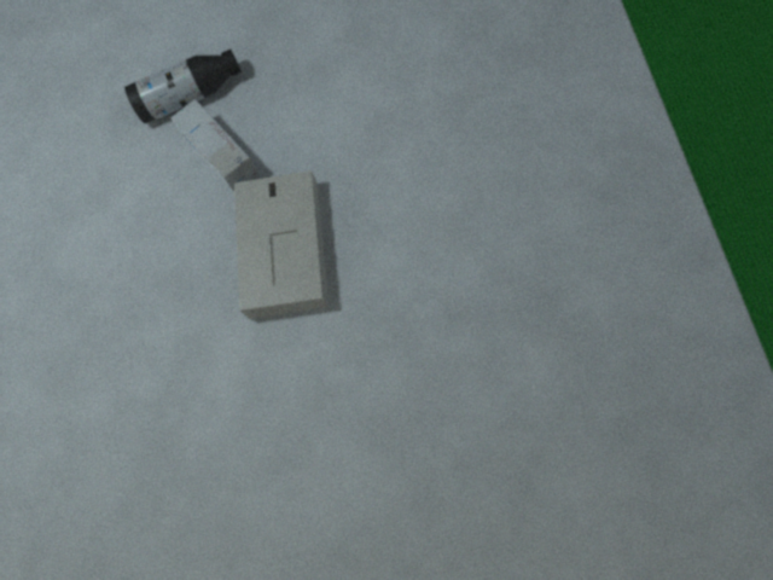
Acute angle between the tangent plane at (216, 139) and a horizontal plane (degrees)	0 degrees
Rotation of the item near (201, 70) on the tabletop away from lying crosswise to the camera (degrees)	23 degrees
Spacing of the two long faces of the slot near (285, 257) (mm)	30 mm
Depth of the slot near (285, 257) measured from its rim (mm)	4 mm
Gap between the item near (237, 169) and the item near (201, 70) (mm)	20 mm
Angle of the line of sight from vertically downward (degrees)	20 degrees
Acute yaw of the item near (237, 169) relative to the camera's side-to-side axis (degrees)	49 degrees
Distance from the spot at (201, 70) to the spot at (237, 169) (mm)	142 mm
